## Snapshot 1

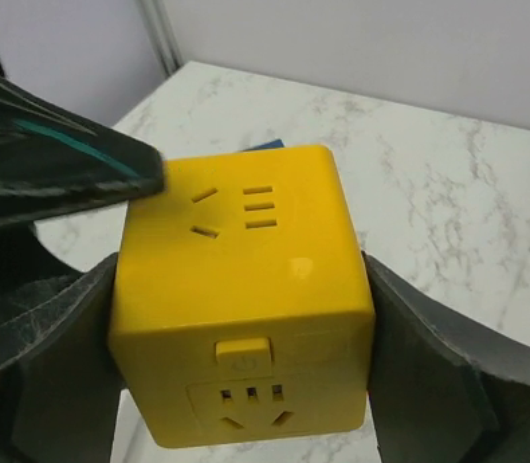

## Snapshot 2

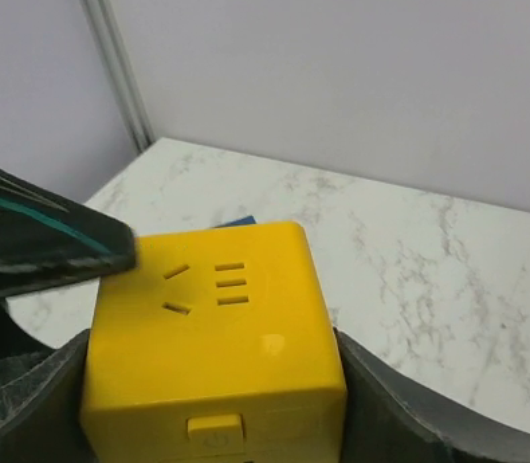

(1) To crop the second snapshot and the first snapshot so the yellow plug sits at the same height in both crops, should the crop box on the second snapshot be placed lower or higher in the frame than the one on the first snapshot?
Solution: Lower.
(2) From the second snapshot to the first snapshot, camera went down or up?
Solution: Down.
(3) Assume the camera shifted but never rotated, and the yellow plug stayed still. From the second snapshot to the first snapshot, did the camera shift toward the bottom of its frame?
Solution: Yes.
